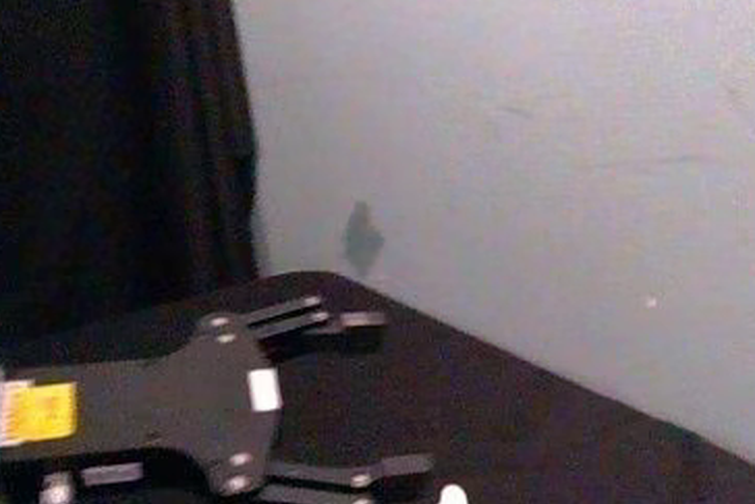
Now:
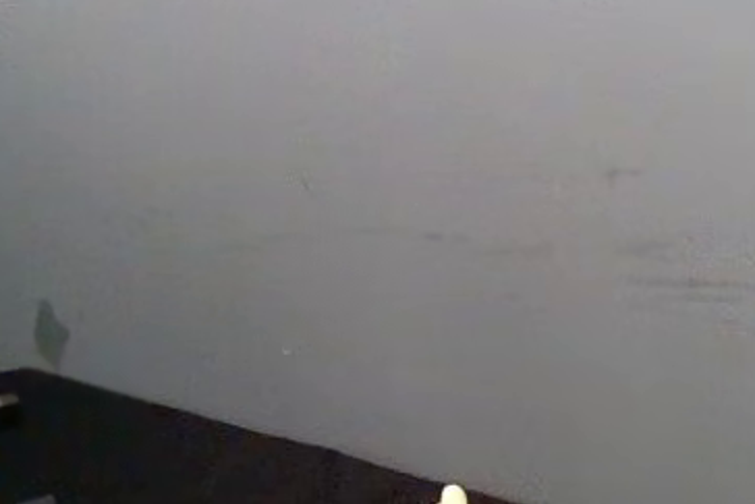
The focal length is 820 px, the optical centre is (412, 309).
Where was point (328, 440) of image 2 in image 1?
[684, 420]
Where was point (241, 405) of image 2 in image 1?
[575, 356]
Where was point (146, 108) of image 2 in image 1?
out of view
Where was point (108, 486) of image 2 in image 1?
[422, 422]
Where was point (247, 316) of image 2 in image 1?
[608, 254]
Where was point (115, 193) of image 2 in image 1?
[467, 91]
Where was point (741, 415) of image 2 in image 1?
out of view
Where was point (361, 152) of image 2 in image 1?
out of view
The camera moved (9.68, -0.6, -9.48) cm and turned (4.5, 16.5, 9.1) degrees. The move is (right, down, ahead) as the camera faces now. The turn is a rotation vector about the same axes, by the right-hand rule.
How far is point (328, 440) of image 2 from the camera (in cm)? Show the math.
In image 1: (684, 420)
Lens distortion: small
With the camera's turn undone = (684, 420) rotated by (-4.5, -16.5, -9.1) degrees = (459, 454)
Disparity in x = 459 - 328 = 131 px
Pixels from centre = 459 - 412 = 47 px
Depth = (focal length × move right - pixels from centre × move ahead) / disparity = (820 × 9.68 - 47 × (-9.48)) / 131 = (7937.6 - (-445.56)) / 131 = 8383.16 / 131 = 64.0 cm
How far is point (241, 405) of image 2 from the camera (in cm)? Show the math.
In image 1: (575, 356)
Lens distortion: small
With the camera's turn undone = (575, 356) rotated by (-4.5, -16.5, -9.1) degrees = (348, 412)
Disparity in x = 348 - 241 = 107 px
Pixels from centre = 348 - 412 = -64 px
Depth = (focal length × move right - pixels from centre × move ahead) / disparity = (820 × 9.68 - (-64) × (-9.48)) / 107 = (7937.6 - 606.72) / 107 = 7330.88 / 107 = 68.5 cm
